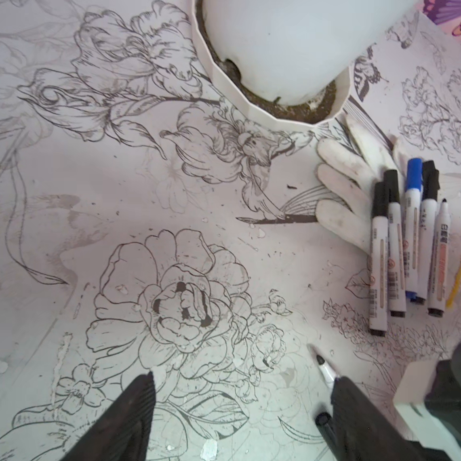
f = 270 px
Q: Find the left/right offset of the white glove @ x=345, y=222 relative to the tips of the gripper. I need it in mm.
A: 94 mm right
Q: how much left or right till im lined up with the yellow strip @ x=457, y=280
I need it in mm.
A: 236 mm right
Q: How far must the jaws travel forward to reach the level of the white glove @ x=345, y=222? I need it in mm.
A: 171 mm
Q: Robot, how far forward along the gripper's axis is the yellow strip @ x=457, y=280 from your fingertips? I need it in mm.
A: 186 mm
